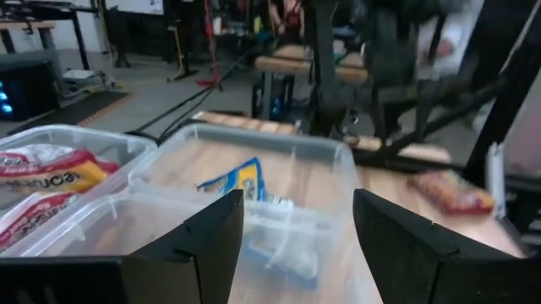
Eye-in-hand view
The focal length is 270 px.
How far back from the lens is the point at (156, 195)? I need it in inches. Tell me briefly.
The point at (156, 195) lies at roughly 11.0 inches from the camera.
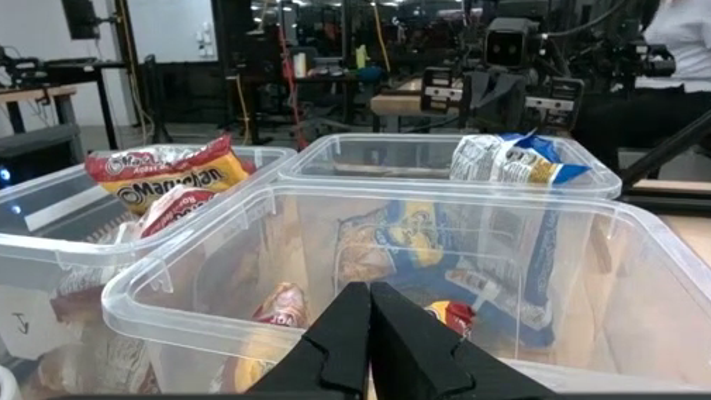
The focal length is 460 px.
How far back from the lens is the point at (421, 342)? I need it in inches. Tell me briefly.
The point at (421, 342) lies at roughly 2.9 inches from the camera.
